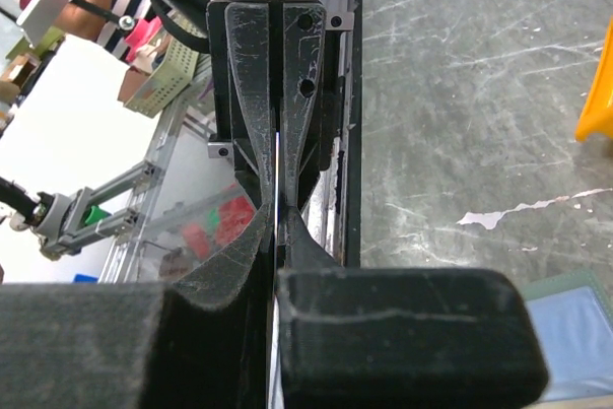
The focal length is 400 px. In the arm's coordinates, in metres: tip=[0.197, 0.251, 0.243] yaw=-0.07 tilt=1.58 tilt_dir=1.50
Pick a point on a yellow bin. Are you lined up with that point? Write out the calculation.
Yellow bin: at (596, 120)
Where the gripper would land if it went straight down: (496, 346)
Offset right in the image ≈ 0.122 m
Offset up in the image ≈ 0.120 m
Image right, in the arm's axes = (cos(yaw), sin(yaw)) = (cos(-0.07), sin(-0.07)) = (0.998, -0.070)
Image up, in the arm's axes = (-sin(yaw), cos(yaw)) = (0.070, 0.998)
Move = offset right × image right + offset up × image up = 0.122 × (0.998, -0.070) + 0.120 × (0.070, 0.998) = (0.130, 0.111) m
New position = tip + move = (0.197, 0.251) + (0.130, 0.111) = (0.327, 0.362) m
Distance to move = √(0.130² + 0.111²) = 0.171 m
Lined up (within 0.02 m)? 0.171 ≥ 0.02, so no
